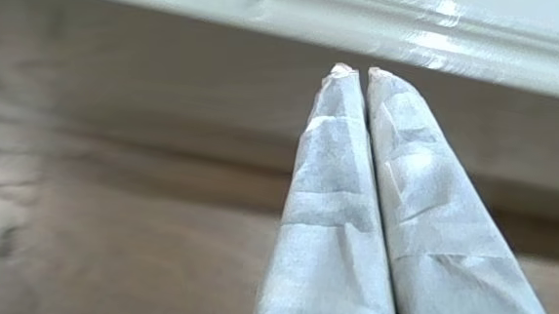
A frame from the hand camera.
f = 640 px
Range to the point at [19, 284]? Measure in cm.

76

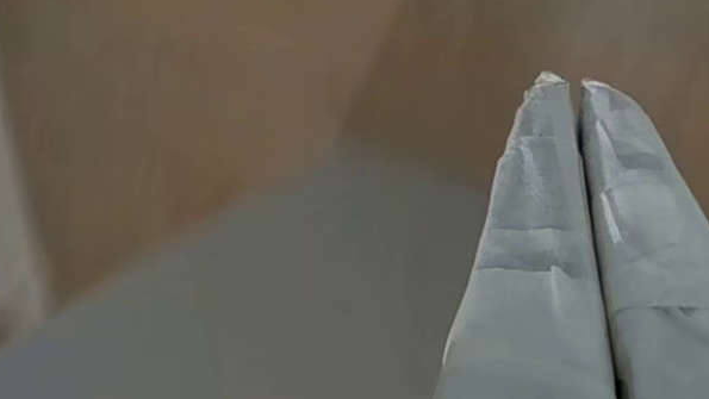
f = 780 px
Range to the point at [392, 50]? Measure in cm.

112

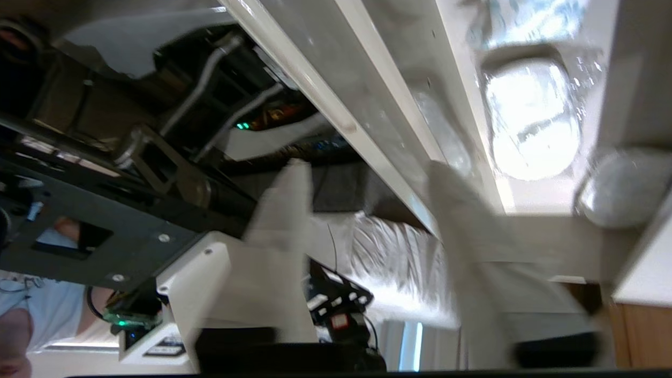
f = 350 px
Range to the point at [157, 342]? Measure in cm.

49

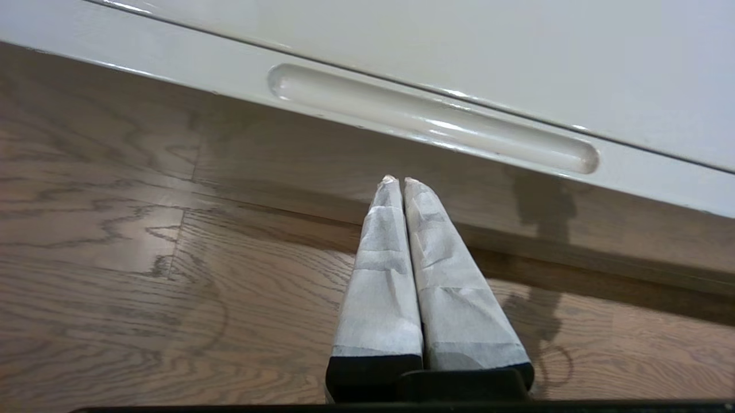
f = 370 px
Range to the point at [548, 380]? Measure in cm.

78

